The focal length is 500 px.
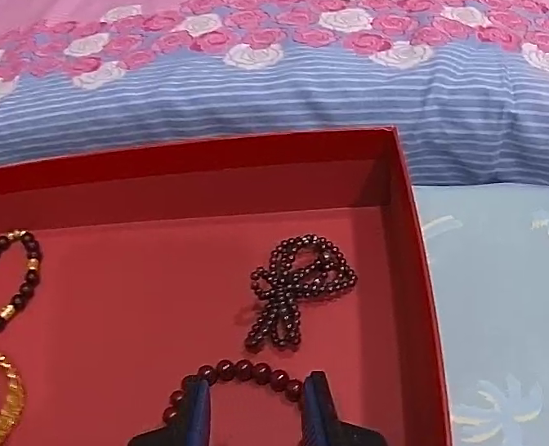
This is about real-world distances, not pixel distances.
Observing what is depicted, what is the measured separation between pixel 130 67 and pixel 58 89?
2.04 inches

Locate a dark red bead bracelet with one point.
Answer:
(252,372)

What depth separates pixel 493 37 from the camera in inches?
12.02

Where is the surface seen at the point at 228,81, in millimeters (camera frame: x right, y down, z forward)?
(-27, -84, 292)

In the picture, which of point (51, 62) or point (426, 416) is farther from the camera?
point (51, 62)

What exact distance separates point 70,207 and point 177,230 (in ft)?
0.204

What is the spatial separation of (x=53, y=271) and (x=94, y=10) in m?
0.279

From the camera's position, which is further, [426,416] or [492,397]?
[492,397]

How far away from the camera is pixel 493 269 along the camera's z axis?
21.7 cm

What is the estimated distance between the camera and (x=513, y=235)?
23.0 centimetres

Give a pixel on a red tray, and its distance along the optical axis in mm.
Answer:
[394, 318], 205 mm

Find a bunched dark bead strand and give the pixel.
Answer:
(296,287)

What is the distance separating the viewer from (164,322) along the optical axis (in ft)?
0.723

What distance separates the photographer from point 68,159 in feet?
0.784

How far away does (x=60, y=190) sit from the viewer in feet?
0.829

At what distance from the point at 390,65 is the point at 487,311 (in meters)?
0.157

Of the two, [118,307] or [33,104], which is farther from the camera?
[33,104]

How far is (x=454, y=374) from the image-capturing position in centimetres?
18.5

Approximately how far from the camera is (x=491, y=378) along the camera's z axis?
0.594 ft

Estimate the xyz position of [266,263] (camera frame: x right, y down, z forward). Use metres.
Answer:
(-0.004, 0.019, 0.235)
